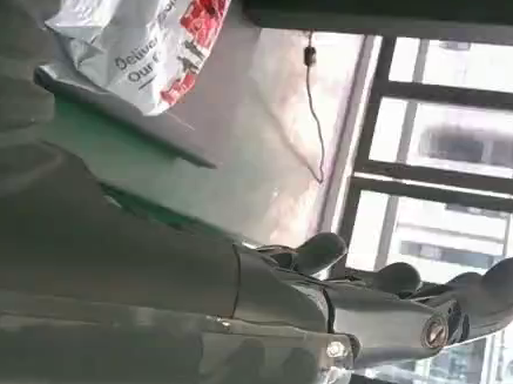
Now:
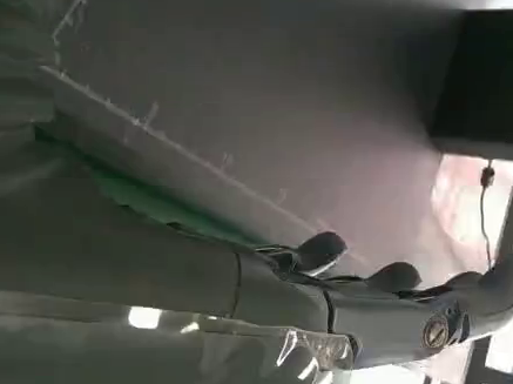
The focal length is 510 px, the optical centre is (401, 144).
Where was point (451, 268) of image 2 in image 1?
[284, 148]
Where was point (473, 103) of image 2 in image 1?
out of view
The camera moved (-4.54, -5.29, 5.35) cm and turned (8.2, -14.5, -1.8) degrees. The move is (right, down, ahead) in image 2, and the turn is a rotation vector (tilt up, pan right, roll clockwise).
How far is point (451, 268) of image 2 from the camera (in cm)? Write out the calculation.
Same point in image 1: (284, 148)
Lens distortion: small
With the camera's turn undone = (284, 148) rotated by (-8.2, 14.5, 1.8) degrees = (413, 219)
Shift in y = 219 - 268 = -49 px
Pixels from centre = 219 - 144 = 75 px
Depth = (focal length * move down - pixels from centre * move ahead) / shift = (510 * (-5.29) - 75 * 5.35) / (-49) = (-2697.9 - 401.25) / (-49) = -3099.15 / (-49) = 63.2 cm
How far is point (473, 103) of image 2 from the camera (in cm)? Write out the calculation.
Same point in image 1: out of view, so can't triangulate
Estimated depth ~ 46.7 cm
